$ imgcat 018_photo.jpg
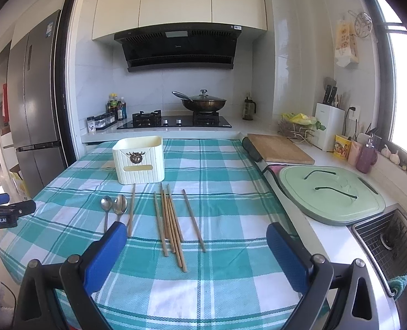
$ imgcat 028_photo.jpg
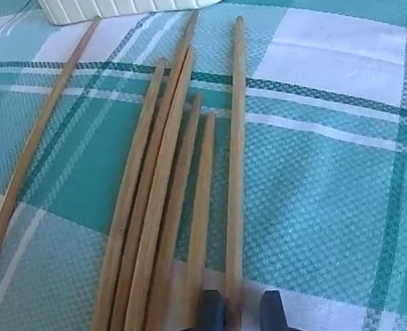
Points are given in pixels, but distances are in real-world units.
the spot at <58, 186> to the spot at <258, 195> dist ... 10 centimeters
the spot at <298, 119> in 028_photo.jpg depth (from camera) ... 16 centimeters
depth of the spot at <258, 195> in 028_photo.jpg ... 15 centimeters
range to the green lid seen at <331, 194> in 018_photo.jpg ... 35 centimeters
